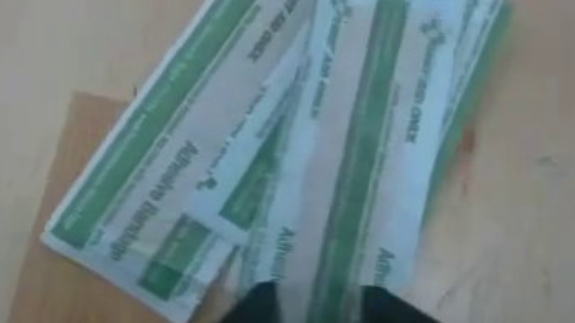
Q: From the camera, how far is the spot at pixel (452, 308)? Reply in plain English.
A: Relative to the camera, the spot at pixel (452, 308) sits at a depth of 0.089 m.
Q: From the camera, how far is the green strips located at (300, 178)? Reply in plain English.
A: Relative to the camera, the green strips located at (300, 178) sits at a depth of 0.091 m.
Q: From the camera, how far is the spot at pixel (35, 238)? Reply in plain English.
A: Relative to the camera, the spot at pixel (35, 238) sits at a depth of 0.085 m.
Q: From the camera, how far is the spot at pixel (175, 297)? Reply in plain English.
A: Relative to the camera, the spot at pixel (175, 297) sits at a depth of 0.083 m.
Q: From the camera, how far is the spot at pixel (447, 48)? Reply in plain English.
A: Relative to the camera, the spot at pixel (447, 48) sits at a depth of 0.100 m.
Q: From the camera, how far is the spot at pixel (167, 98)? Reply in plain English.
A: Relative to the camera, the spot at pixel (167, 98) sits at a depth of 0.091 m.
